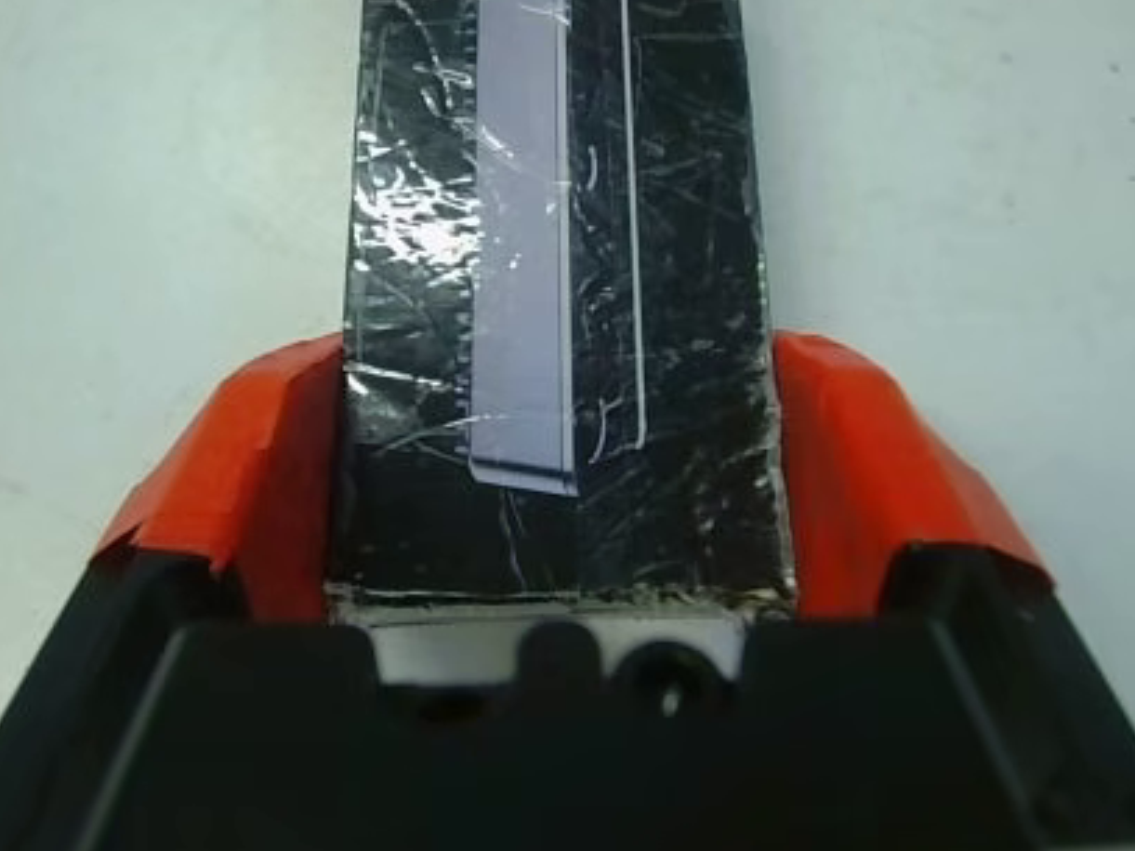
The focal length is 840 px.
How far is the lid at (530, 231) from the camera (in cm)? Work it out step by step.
True size ≈ 5.6 cm
Endpoints: (353, 237), (760, 225)
Size in pixels = √((760 − 353)² + (237 − 225)²) = 407 px
Distance = focal length × true size / size in pixels = 840 × 5.6 / 407 = 11.6 cm
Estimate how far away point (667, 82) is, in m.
0.121
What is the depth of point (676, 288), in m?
0.113
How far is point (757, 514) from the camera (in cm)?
10.5
